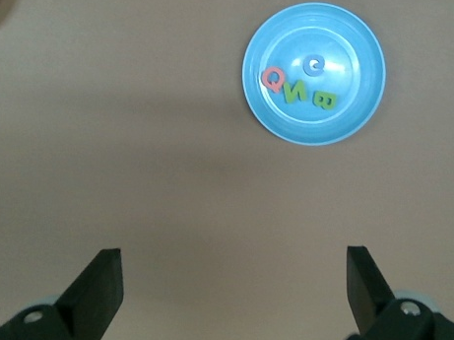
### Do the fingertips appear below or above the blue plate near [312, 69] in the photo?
Below.

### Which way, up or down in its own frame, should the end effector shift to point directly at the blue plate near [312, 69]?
Up.

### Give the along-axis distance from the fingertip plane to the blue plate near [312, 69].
Approximately 390 millimeters.

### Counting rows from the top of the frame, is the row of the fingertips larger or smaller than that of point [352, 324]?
Smaller.

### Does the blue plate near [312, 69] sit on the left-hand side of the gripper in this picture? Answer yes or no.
no

